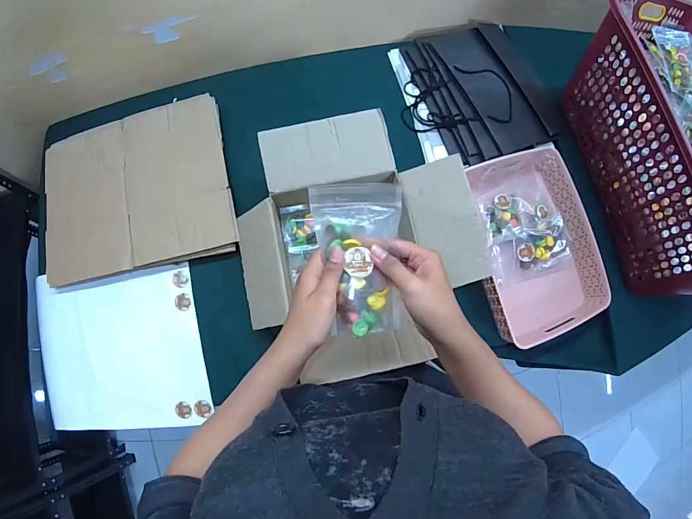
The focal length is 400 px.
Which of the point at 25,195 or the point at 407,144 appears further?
the point at 25,195

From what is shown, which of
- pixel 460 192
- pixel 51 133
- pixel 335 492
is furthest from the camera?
pixel 51 133

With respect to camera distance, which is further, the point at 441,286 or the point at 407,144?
the point at 407,144

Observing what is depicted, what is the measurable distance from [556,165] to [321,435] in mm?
653

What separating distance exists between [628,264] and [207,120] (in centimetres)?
85.2

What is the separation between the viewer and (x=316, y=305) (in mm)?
402

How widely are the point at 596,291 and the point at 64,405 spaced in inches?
40.80

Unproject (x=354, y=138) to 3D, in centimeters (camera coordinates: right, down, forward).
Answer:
(1.4, -18.4, 59.4)

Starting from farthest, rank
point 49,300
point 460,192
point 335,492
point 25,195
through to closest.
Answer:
point 25,195 > point 49,300 > point 460,192 > point 335,492

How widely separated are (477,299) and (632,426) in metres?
1.485

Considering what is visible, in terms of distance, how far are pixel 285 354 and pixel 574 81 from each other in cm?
73.4

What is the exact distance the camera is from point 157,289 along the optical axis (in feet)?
2.151

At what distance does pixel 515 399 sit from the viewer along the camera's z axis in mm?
386

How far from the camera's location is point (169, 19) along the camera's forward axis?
0.578 metres

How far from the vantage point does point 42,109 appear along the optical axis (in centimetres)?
64.0

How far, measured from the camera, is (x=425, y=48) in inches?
29.19

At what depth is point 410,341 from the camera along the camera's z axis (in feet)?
1.704

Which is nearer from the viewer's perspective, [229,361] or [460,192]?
[460,192]

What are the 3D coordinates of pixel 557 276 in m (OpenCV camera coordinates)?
(0.393, 0.038, 0.671)

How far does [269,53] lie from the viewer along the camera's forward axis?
71.8cm

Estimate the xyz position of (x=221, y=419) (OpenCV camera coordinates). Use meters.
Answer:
(-0.133, 0.179, 0.400)

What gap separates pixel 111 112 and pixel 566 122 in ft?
3.180

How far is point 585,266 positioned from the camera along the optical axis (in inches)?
26.59
